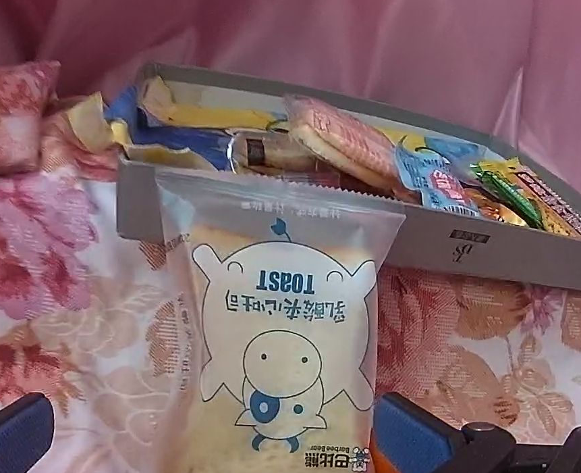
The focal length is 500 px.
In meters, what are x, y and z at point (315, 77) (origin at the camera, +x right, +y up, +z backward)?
(0.028, 0.157, -0.485)

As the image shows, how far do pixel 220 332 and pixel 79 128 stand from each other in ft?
0.324

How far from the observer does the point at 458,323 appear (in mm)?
273

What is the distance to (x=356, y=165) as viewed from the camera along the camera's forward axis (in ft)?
0.901

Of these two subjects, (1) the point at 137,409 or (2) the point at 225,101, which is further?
(2) the point at 225,101

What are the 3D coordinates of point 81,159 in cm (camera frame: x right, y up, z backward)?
(-10.9, 4.2, -25.0)

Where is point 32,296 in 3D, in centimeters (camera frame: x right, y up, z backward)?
(-12.1, -2.7, -21.4)

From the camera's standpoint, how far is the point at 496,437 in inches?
3.56

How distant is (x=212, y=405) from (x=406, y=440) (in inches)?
3.07

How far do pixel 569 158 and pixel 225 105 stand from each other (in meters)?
0.400

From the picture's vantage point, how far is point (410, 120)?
1.555ft

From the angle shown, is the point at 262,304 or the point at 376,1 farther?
the point at 376,1

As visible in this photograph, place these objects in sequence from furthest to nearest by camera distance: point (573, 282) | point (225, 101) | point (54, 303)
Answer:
point (225, 101) > point (573, 282) > point (54, 303)

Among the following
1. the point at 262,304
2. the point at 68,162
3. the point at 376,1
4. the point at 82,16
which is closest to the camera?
the point at 262,304

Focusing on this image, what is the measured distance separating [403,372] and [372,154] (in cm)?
11.8

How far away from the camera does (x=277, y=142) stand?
286 millimetres

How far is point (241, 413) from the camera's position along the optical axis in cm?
17.0

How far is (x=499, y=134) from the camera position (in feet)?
1.620

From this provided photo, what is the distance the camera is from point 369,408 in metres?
0.178

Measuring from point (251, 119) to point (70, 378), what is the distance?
0.915 ft

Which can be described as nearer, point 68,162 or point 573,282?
point 68,162

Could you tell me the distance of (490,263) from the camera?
0.251m

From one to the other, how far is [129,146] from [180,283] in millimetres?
60
